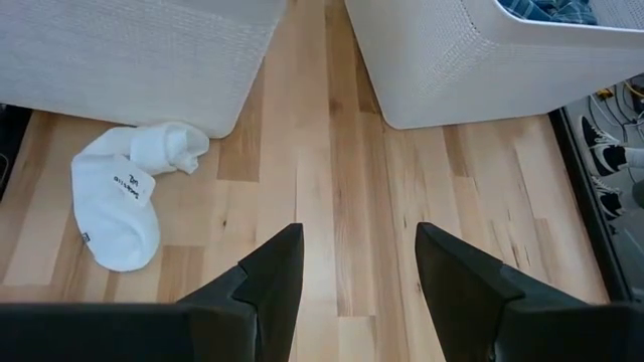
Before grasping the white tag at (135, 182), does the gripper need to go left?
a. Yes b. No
a.
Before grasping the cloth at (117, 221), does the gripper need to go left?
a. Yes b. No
a.
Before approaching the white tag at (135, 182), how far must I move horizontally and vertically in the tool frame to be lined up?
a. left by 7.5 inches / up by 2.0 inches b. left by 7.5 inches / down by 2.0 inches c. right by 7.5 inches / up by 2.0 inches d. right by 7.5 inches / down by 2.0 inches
b.
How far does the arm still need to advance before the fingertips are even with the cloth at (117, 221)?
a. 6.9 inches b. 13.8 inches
a.
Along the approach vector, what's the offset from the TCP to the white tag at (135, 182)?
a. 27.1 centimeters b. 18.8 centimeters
b.
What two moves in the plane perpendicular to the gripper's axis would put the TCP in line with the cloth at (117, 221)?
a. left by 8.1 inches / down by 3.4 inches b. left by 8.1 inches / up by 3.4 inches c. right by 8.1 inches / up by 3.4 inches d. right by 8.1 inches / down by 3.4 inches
a.
